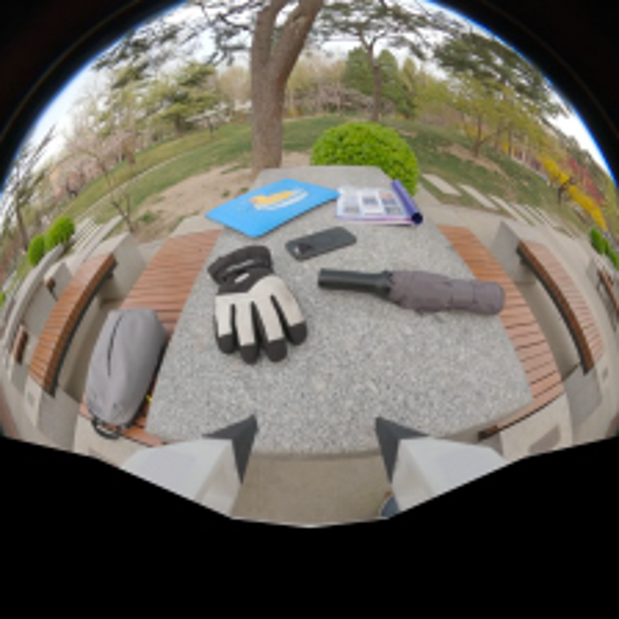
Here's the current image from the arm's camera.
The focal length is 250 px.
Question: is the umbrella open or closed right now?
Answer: It's closed, with the fabric gathered around the shaft.

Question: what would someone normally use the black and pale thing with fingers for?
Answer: It's a glove, worn to protect the hand or keep it warm.

Question: Where along the depth axis is the stone table seen at (346, 374), counting from the camera?
Answer: 12.0 in

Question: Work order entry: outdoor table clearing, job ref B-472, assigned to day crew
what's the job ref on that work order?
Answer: B-472

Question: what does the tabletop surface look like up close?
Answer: It's grey with fine dark and light speckles, like granite.

Question: camera to pixel (490, 335) distance pls
Answer: 12.8 in

Question: Please estimate how far pixel (368, 432) lies from pixel (172, 274).
Answer: 45.5 in

